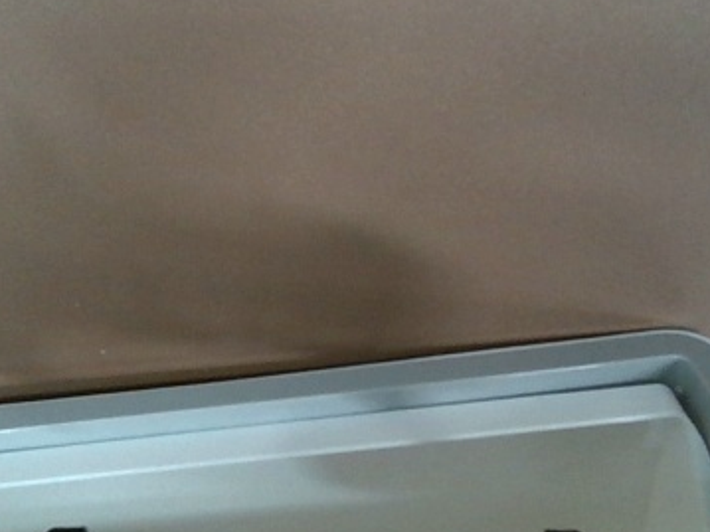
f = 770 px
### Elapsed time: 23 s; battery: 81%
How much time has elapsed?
The elapsed time is 23 seconds.

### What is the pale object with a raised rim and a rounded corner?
It looks like a grey plastic tray or lid, though only part of it is in view.

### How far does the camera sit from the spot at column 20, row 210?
The camera is 18.8 centimeters from the spot at column 20, row 210.

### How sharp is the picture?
Slightly soft and grainy.

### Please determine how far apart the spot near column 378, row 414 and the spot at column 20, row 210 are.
Just about 10.4 centimeters.

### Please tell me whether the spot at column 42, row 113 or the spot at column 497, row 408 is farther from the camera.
Probably the spot at column 497, row 408.

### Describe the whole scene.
A plain brown surface fills most of the view, with a soft shadow across it. Along the bottom is part of a light grey object with a raised edge and a rounded corner at the right. Two small dark shapes peek in at the bottom edge.

